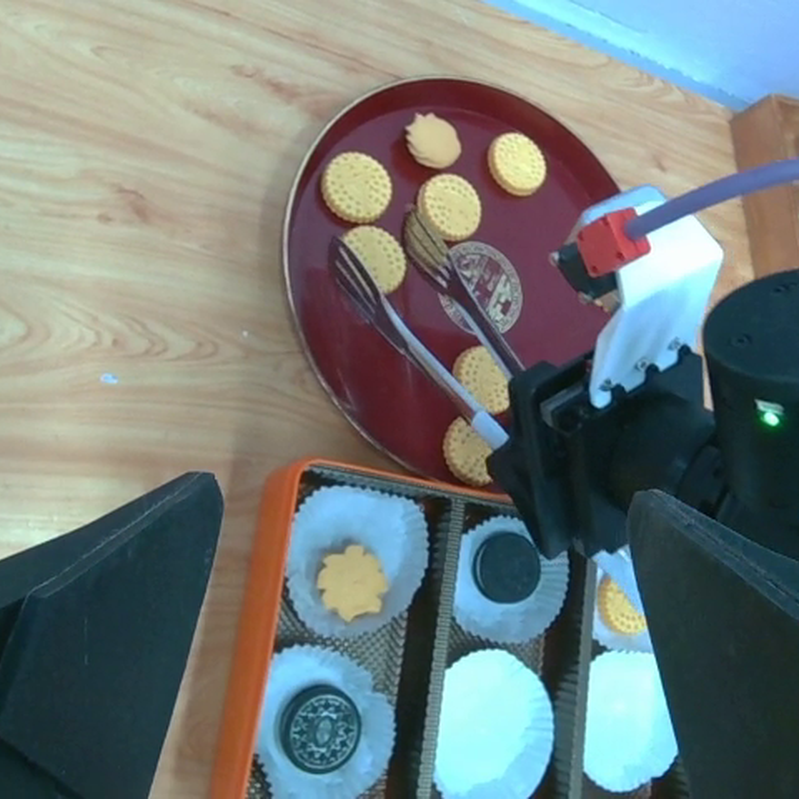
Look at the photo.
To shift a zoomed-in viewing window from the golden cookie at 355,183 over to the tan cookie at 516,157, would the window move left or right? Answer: Right.
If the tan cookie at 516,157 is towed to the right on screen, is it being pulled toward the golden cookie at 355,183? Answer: No.
